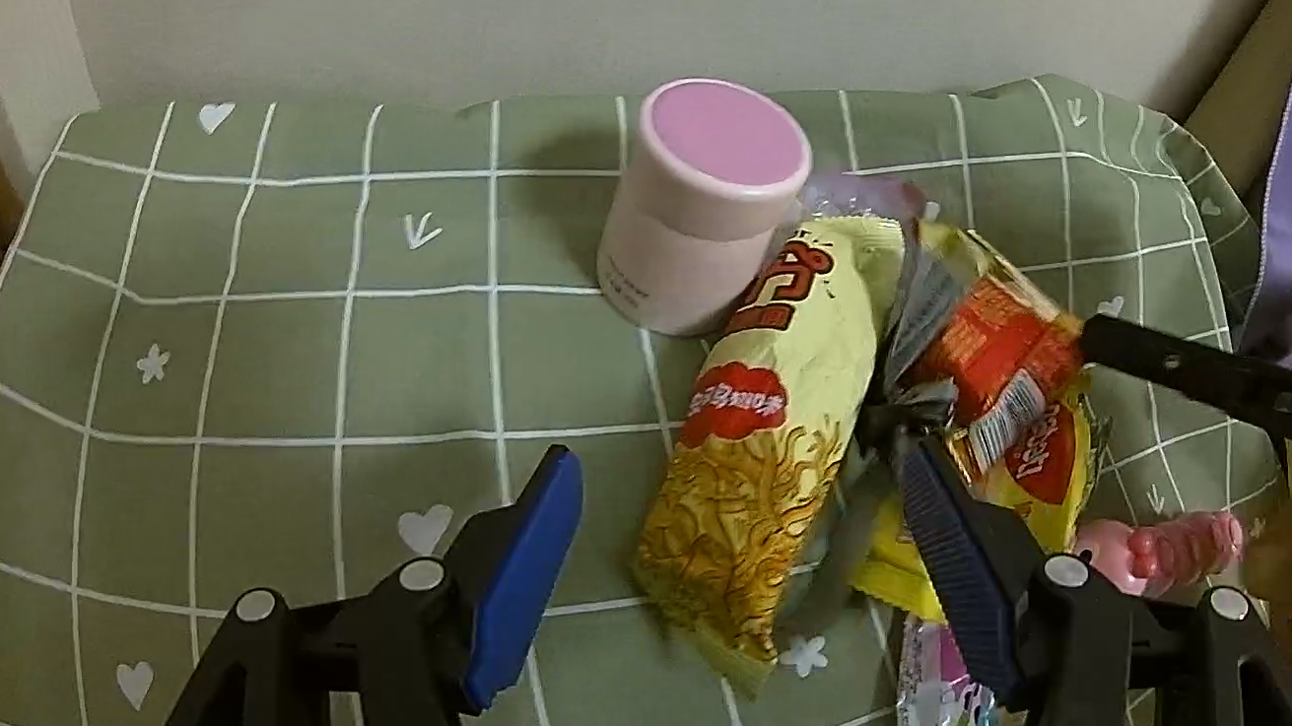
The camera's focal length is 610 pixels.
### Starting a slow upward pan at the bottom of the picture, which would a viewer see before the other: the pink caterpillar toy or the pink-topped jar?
The pink caterpillar toy.

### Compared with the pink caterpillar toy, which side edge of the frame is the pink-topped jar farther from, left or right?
Right.

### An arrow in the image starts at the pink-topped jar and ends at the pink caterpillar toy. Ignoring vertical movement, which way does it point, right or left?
Right.

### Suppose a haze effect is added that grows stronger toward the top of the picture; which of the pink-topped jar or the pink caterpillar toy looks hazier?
The pink-topped jar.

